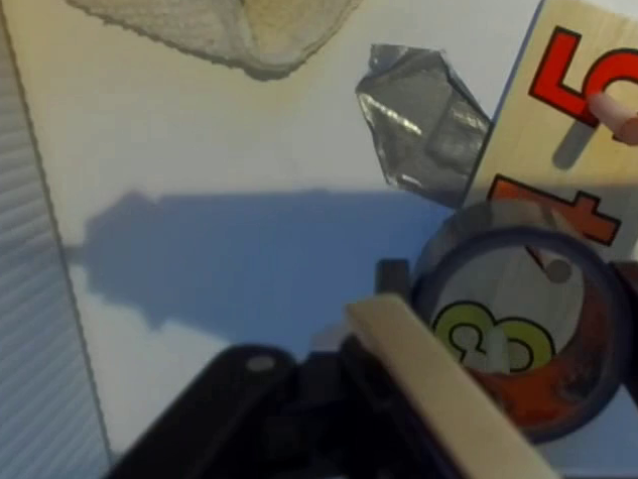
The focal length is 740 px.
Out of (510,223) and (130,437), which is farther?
(130,437)

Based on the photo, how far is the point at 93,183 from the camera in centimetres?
27.0

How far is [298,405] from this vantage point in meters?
0.113

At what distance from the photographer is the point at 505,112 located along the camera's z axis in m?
0.223

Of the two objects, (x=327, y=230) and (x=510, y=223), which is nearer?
(x=510, y=223)

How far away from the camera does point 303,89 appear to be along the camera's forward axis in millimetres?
243

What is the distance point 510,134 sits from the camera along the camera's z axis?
22.5cm

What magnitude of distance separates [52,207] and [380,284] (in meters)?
0.165

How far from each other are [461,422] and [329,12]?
0.554 feet

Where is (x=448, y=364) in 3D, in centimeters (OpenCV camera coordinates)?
(1.9, 1.8, 10.9)

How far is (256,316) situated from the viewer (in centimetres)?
27.0

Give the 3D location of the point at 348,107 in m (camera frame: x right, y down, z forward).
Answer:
(0.010, -0.043, 0.241)

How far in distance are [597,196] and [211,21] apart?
13.0cm

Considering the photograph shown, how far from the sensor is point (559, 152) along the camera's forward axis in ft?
0.729

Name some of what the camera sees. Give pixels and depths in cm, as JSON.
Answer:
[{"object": "black tape", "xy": [529, 232], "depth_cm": 16.2}]

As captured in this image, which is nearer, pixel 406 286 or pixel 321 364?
pixel 321 364

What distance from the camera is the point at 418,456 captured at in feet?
0.308

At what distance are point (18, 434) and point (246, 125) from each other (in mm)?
123
